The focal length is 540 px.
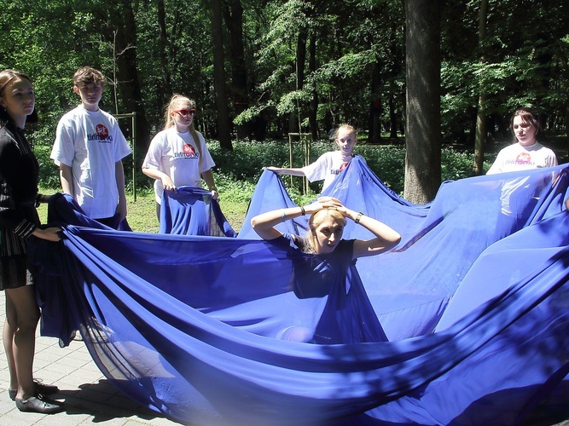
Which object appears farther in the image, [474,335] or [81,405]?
[81,405]

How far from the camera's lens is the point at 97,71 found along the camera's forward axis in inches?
144

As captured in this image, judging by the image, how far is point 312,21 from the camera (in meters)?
15.6

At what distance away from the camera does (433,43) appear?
7236mm

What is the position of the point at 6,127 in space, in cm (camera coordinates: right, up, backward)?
(-154, 47, -297)

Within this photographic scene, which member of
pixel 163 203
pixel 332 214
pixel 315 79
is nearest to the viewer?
pixel 332 214

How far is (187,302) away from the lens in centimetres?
319

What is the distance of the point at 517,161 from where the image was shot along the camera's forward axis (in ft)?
14.9

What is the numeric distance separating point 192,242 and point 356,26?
1839cm

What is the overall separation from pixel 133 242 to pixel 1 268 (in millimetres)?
710

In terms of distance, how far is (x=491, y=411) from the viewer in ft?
8.38

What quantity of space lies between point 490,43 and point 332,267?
390 inches

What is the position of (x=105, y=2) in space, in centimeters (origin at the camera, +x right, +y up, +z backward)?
(-525, 616, -1575)

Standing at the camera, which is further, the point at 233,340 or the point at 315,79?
the point at 315,79

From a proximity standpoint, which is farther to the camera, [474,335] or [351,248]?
[351,248]

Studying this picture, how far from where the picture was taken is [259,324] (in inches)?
126

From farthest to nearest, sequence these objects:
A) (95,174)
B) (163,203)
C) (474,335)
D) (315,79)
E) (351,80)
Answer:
(351,80)
(315,79)
(163,203)
(95,174)
(474,335)

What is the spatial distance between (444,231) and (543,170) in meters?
0.87

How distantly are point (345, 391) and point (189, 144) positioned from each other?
2807 mm

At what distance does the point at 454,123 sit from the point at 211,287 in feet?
44.3

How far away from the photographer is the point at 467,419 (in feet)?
8.47

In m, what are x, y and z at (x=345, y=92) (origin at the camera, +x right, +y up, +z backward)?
(3.28, 6.44, -28.69)

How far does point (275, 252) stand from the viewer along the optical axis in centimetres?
313
